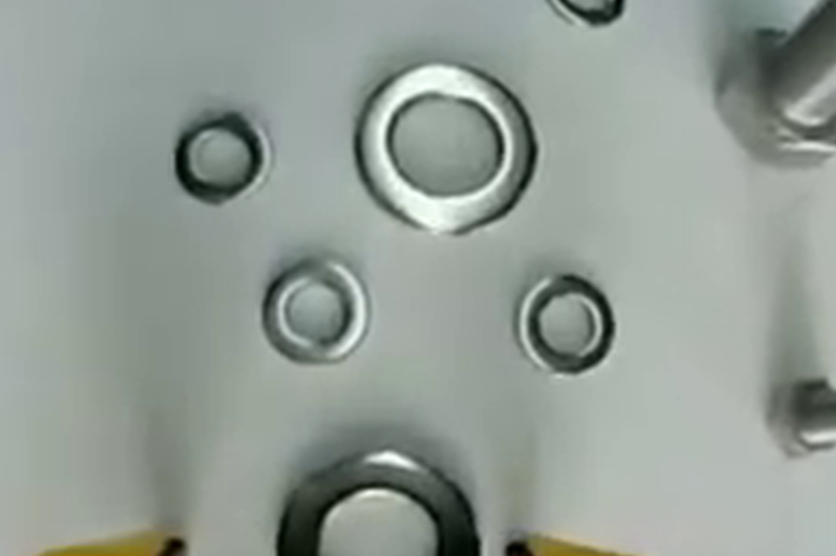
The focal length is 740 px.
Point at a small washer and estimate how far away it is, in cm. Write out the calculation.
Pixel: (320, 278)
Edge pixels: (264, 311), (369, 311)
Apparent span = 369 - 264 = 105 px
Physical span ≈ 1.9 cm
Depth = focal length * physical span / apparent span = 740 * 1.9 / 105 = 13.4 cm
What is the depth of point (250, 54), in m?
0.155
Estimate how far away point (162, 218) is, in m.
0.144
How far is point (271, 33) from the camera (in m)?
0.156
